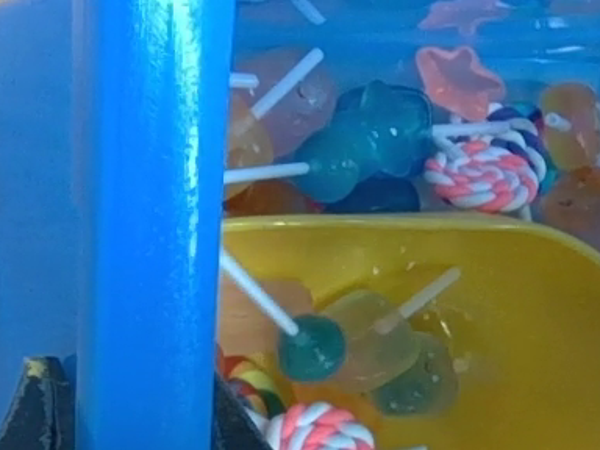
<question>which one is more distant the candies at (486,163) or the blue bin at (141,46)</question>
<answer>the candies</answer>
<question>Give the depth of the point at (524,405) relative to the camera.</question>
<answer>8.6 inches</answer>
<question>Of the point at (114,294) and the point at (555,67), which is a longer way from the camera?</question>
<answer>the point at (555,67)</answer>
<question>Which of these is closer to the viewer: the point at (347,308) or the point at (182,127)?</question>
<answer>the point at (182,127)</answer>
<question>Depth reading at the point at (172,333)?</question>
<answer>4.0 inches</answer>
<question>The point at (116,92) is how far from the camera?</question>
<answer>3.8 inches</answer>
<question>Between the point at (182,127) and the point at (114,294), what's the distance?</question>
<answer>0.7 inches</answer>
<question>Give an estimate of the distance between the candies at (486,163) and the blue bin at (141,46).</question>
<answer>5.5 inches</answer>
